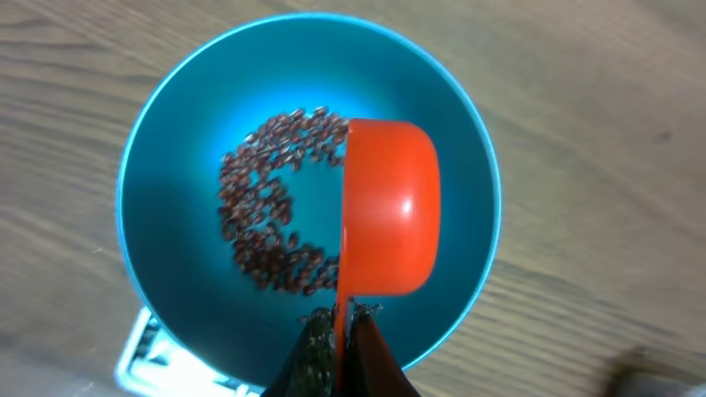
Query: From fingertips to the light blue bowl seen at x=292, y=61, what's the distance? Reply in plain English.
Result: The distance separating the light blue bowl from the fingertips is 132 mm.
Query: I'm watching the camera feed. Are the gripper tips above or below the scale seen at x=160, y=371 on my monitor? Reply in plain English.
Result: The gripper tips appear above the scale seen at x=160, y=371 in the frame.
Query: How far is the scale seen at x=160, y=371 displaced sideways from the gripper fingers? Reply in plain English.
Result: The arm's lateral step to align the jaws with the scale is 118 mm to the left.
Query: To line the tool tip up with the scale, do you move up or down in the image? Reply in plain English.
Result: In this camera frame, the fingers aim at the scale once they move down.
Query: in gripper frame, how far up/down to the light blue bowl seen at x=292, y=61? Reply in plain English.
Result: The up/down offset of the light blue bowl seen at x=292, y=61 from the tool axis, in the end effector's frame, is 59 mm up.
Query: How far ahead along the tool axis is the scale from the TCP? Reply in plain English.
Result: In the pointing direction, the distance still to close between the jaws and the scale is 84 mm.
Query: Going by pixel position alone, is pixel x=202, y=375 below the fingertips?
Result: Yes.
